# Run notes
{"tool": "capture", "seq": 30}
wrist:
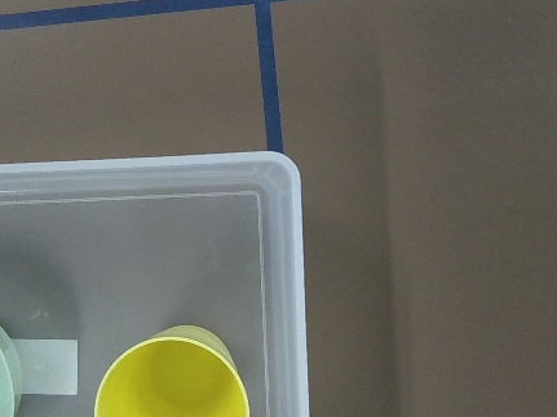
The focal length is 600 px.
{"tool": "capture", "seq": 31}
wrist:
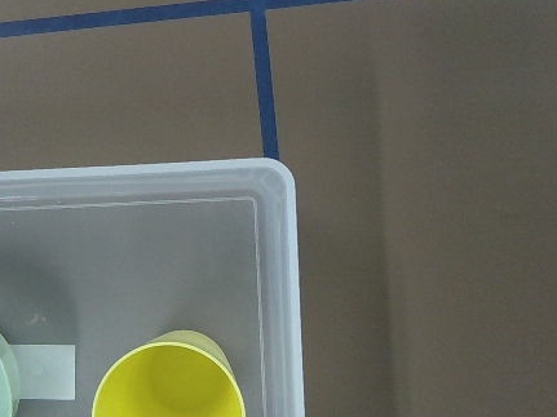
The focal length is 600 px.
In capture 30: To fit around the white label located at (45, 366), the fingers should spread 3.6 centimeters.
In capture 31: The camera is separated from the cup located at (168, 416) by 36.5 centimeters.
